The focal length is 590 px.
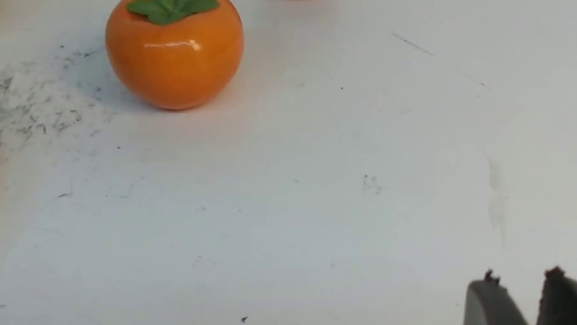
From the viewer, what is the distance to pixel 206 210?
30.1cm

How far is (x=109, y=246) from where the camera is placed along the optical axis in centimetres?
28.3

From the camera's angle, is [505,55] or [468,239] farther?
[505,55]

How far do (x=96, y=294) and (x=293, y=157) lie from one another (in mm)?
128

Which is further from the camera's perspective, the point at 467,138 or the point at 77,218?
the point at 467,138

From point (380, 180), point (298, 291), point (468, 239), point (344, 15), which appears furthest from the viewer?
point (344, 15)

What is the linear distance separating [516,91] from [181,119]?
0.211 metres

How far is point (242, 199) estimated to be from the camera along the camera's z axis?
306mm

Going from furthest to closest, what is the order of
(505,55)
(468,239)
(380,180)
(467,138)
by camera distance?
(505,55) > (467,138) > (380,180) > (468,239)

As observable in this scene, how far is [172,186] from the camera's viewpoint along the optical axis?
1.030ft

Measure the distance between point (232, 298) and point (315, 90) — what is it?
0.549ft

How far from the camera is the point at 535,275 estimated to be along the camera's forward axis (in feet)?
0.872

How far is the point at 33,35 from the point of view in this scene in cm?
43.8

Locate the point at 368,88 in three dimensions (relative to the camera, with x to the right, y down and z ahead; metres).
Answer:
(0.052, -0.048, 0.381)

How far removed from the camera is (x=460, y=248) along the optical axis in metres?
0.279

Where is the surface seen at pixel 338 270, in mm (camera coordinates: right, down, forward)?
(23, 50, 270)

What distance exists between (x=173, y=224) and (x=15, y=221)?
0.079m

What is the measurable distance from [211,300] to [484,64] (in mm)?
252

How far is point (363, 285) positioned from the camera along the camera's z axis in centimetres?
26.4

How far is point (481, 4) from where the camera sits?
46.5 cm

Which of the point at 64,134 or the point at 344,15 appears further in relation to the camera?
the point at 344,15

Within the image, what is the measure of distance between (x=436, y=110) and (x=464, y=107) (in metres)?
0.017

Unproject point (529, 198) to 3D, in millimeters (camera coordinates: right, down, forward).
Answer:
(124, 19, 303)
